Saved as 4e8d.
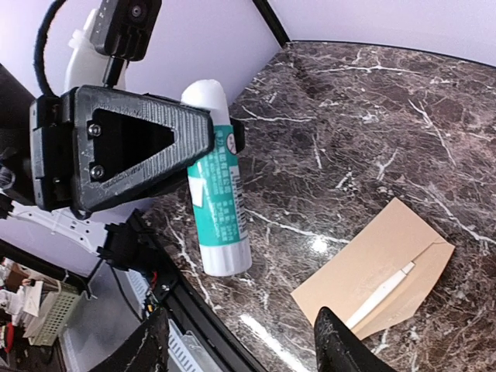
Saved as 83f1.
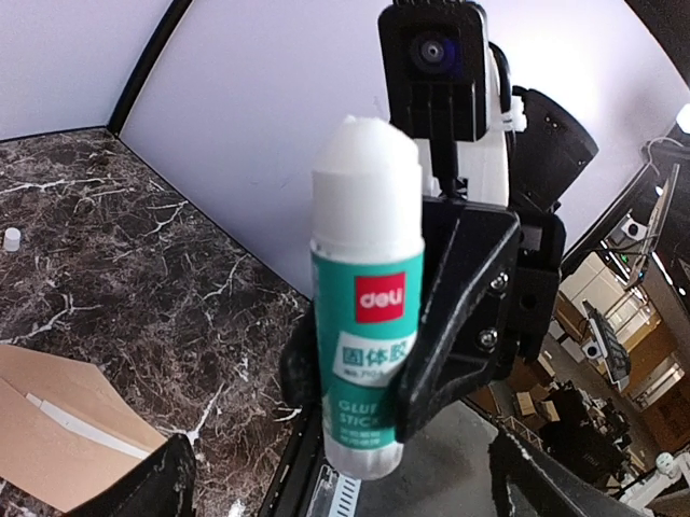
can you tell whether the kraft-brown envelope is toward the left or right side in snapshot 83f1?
Left
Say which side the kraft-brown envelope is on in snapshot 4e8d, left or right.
Right
